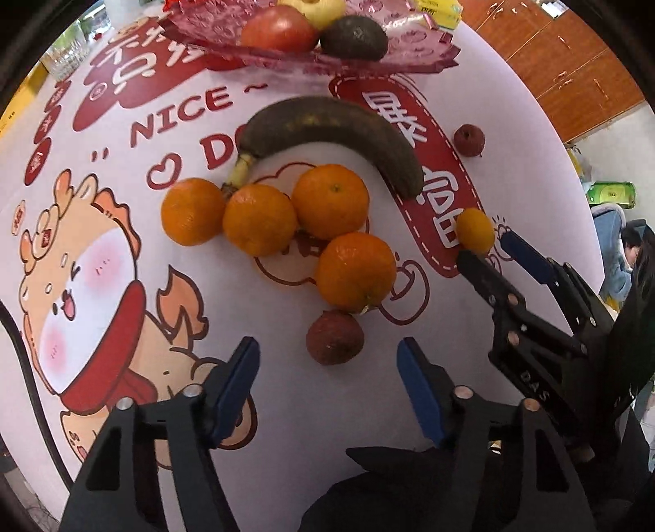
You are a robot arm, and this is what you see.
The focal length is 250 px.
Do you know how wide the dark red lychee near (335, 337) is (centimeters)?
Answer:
3.1 cm
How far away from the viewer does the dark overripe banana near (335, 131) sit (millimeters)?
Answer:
151 mm
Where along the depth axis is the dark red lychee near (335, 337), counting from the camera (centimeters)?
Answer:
12.7 cm
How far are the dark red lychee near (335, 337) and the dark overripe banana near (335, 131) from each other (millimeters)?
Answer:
133 mm
